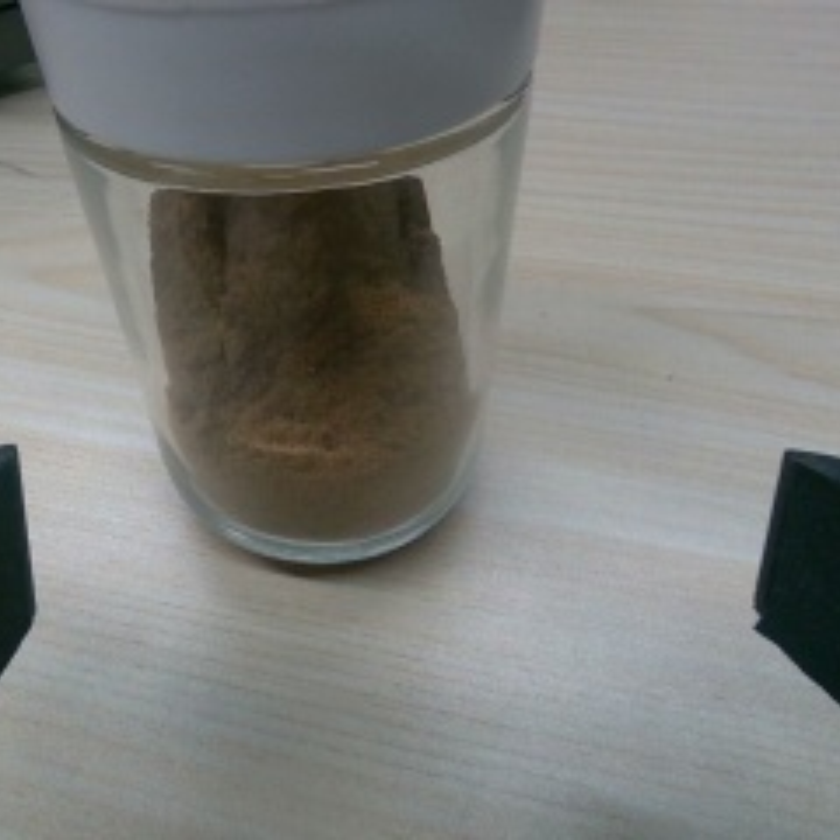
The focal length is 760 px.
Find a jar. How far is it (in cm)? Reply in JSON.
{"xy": [292, 131], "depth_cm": 7.4}
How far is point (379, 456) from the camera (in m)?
0.107
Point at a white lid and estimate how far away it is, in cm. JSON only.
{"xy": [190, 78], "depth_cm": 7.1}
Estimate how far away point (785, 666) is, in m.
0.114
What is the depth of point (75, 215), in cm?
21.7
